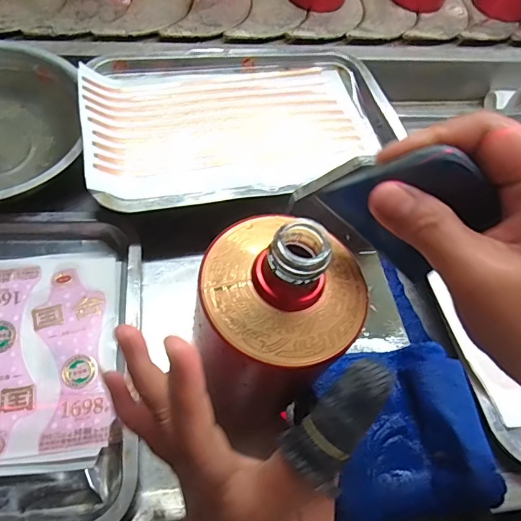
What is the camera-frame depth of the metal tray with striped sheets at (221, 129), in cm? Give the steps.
Edges: (83, 154), (405, 127)
True span parallel to the image plane ≈ 31.3 cm
Span in the image = √((405 − 83)² + (154 − 127)²) = 323 px
Focal length ≈ 450 px
Distance from the camera = focal length × true span / span in the image = 450 × 31.3 / 323 = 43.6 cm
